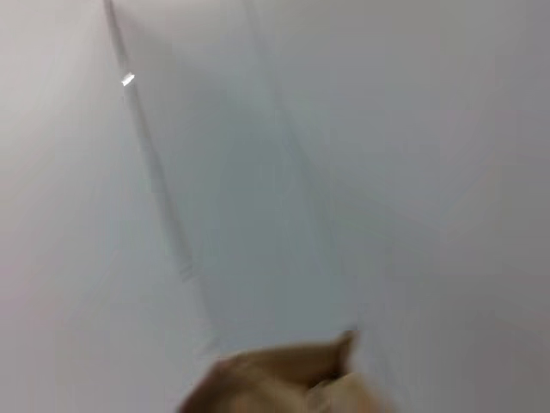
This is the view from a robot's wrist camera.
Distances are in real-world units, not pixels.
Point 108,344 lies at a distance from point 361,103 of about 342 mm.
Looking at point 361,103 and point 516,65, the one further back is point 361,103.
The segment joining point 512,148 and point 473,210 has a length of 51 mm.
The camera is separated from point 430,216 by 399 mm.
The distance between the lens and point 473,210 is 384 mm.
The camera's distance to point 528,93 comes out to 370 mm.
The camera is separated from point 512,148 by 373 mm.
Point 108,344 appears at a camera distance of 528 mm.
